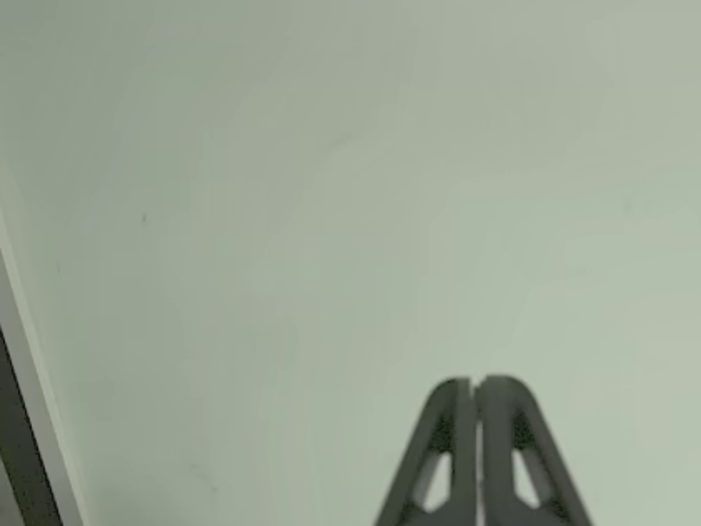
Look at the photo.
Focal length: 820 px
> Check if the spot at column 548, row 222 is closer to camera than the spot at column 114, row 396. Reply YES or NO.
YES
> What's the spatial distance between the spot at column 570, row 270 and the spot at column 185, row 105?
approximately 0.348 m
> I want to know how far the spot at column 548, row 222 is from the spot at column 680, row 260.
approximately 0.120 m
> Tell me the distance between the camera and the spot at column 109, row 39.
approximately 0.680 m
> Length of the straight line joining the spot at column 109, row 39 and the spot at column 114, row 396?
approximately 0.344 m
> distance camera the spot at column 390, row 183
approximately 0.690 m
